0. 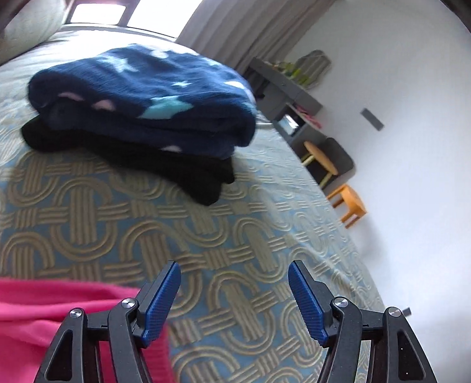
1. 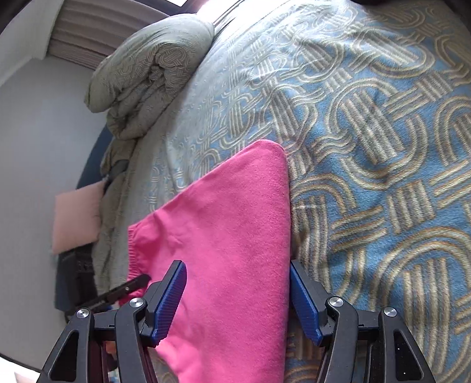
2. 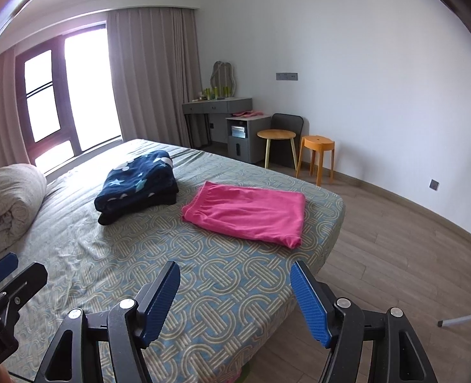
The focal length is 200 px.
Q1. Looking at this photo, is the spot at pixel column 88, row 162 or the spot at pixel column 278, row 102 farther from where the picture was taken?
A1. the spot at pixel column 278, row 102

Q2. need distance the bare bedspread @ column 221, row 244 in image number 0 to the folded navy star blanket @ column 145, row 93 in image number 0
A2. about 7.0 inches

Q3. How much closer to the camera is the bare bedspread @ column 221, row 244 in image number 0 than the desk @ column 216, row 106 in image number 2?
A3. 74.5 inches

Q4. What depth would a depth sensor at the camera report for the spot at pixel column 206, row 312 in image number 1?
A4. about 4.9 inches

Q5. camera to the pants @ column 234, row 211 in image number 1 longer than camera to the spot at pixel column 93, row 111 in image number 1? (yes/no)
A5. no

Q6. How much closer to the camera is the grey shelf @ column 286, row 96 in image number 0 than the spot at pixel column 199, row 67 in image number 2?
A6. 23.9 inches

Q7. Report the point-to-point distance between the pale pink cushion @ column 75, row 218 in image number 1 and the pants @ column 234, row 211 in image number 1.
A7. about 44.1 inches

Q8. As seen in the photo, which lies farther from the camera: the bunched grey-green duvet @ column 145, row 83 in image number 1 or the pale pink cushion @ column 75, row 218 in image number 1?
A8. the pale pink cushion

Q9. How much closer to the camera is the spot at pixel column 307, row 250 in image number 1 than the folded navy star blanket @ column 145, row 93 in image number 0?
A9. 2.2 inches

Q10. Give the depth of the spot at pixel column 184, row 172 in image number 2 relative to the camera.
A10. about 31.7 inches

